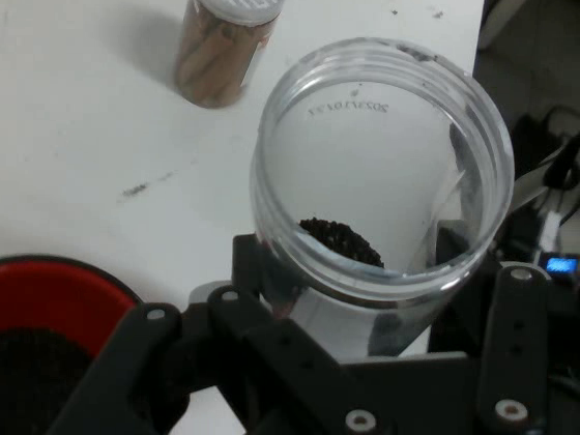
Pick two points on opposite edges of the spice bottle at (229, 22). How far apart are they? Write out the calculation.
Physical span ≈ 6.1 cm
Opposite edges: (185, 13), (271, 32)
Span in pixels = sqrt((271 - 185)^2 + (32 - 13)^2) = 88 px
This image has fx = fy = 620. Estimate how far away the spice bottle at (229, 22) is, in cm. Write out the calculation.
Distance from the camera = focal length * physical span / span in pixels = 620 * 6.1 / 88 = 43.0 cm
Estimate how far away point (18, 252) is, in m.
0.412
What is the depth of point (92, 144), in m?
0.458
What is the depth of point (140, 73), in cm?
49.6
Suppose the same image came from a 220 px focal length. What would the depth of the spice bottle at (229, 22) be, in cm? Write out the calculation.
Distance from the camera = focal length * physical span / span in pixels = 220 * 6.1 / 88 = 15.2 cm
